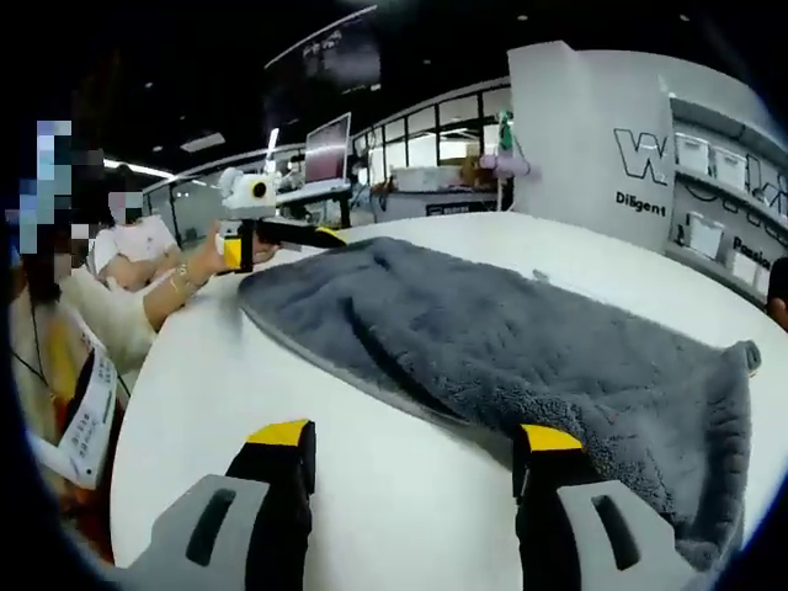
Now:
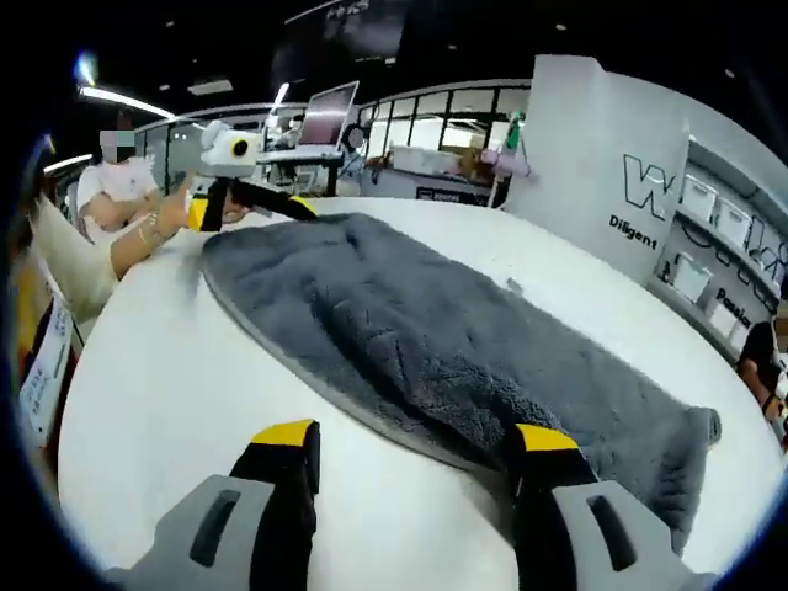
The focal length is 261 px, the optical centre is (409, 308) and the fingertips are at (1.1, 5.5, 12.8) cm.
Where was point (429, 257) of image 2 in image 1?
[456, 264]
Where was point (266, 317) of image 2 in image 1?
[313, 337]
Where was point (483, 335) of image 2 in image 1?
[520, 323]
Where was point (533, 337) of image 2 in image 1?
[566, 317]
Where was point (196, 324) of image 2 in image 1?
[244, 355]
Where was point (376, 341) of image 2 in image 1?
[418, 350]
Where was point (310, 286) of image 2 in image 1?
[351, 307]
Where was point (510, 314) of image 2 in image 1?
[540, 301]
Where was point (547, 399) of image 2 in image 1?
[585, 367]
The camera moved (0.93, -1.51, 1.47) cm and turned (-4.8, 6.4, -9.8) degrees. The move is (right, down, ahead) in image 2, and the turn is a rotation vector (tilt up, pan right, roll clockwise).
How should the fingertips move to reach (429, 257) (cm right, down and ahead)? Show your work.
In image 1: (456, 264)
Lens distortion: small
With the camera's turn undone = (456, 264) rotated by (4.8, -6.4, 9.8) degrees = (436, 248)
Parallax in y = 248 − 257 = -9 px, too small to triangulate
Depth ≈ 34.0 cm
Right of the camera = (x − centre x) × depth ÷ focal length = (429 − 409) × 34.0 ÷ 261 = 2.6 cm
Down from the camera = (y − centre y) × depth ÷ focal length = (257 − 308) × 34.0 ÷ 261 = -6.6 cm
From the fingertips = (right, down, depth) − fingertips = (2.6, -6.6, 34.0) − (1.1, 5.5, 12.8) = (1.5, -12.1, 21.2) cm
If I closed now, would that point be between the fingertips? no
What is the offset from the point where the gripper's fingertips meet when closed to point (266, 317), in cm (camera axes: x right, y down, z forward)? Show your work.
In image 1: (313, 337)
Lens distortion: large, but it mostly cancels out here
With the camera's turn undone = (313, 337) rotated by (4.8, -6.4, 9.8) degrees = (277, 296)
Parallax in y = 296 − 317 = -21 px
Pixels from centre = 296 − 308 = -12 px
Depth = (focal length × move down − pixels from centre × move ahead) ÷ parallax = (261 × (-1.51) − (-12) × 1.47) ÷ (-21) = (-394.11 − (-17.64)) ÷ (-21) = -376.47 ÷ (-21) = 17.9 cm
Right of the camera ≈ -10.9 cm
Down from the camera ≈ 0.7 cm
From the fingertips = (right, down, depth) − fingertips = (-10.9, 0.7, 17.9) − (1.1, 5.5, 12.8) = (-12.0, -4.8, 5.1) cm
If I closed now, would that point be between the fingertips? no
